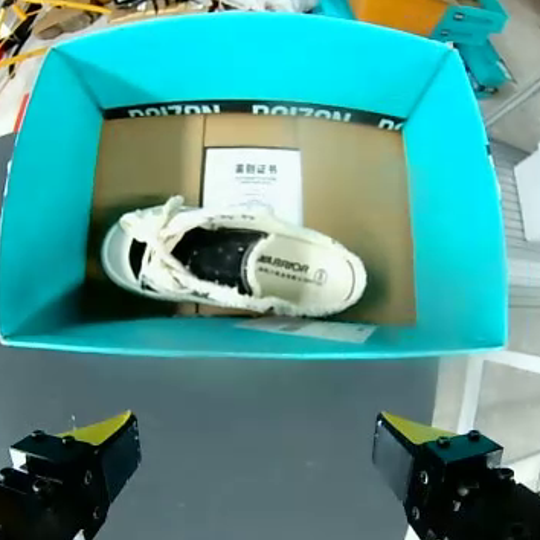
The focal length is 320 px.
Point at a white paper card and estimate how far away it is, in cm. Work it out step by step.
Location: (243, 177)
Opposite edges: (203, 186), (301, 186)
Apparent size = 301 − 203 = 98 px
Physical size ≈ 11.0 cm
Distance = focal length × physical size / apparent size = 320 × 11.0 / 98 = 35.9 cm
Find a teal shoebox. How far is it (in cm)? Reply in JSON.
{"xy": [395, 81], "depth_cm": 25.8}
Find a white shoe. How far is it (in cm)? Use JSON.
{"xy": [243, 258], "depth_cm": 26.0}
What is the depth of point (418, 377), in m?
0.350
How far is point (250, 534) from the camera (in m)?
0.352
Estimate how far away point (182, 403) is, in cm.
35.0
